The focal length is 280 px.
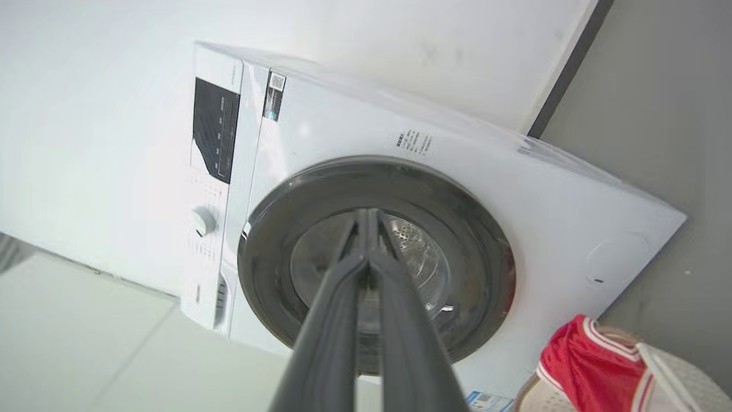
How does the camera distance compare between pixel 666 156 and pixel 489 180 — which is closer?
pixel 489 180

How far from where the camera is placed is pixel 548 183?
0.432 meters

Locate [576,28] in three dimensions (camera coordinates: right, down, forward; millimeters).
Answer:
(645, -525, 825)

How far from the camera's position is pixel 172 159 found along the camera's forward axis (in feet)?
3.662

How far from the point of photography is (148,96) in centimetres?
101.8

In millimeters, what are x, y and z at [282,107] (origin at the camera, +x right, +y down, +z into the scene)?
(-120, -142, 419)

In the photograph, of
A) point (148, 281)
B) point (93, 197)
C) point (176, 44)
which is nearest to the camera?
point (176, 44)

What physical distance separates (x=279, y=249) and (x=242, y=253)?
0.063m

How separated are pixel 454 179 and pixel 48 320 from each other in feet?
5.498

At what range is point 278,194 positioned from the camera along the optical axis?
1.412ft

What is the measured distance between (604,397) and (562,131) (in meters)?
0.744

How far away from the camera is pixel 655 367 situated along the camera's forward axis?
1.023 feet

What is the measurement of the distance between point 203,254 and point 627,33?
1.183m

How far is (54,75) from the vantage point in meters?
1.017

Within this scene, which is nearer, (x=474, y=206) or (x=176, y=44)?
(x=474, y=206)

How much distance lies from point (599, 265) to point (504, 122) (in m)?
0.614

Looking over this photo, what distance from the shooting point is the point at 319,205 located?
0.452m

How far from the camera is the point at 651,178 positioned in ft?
1.812

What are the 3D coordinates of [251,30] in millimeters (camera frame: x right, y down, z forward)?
(-363, -563, 913)

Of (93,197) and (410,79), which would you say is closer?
(410,79)

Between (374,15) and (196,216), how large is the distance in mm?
777

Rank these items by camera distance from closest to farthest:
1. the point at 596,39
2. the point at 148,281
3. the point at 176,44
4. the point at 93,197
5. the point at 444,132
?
the point at 444,132
the point at 596,39
the point at 176,44
the point at 93,197
the point at 148,281

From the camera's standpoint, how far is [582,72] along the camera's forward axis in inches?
33.54
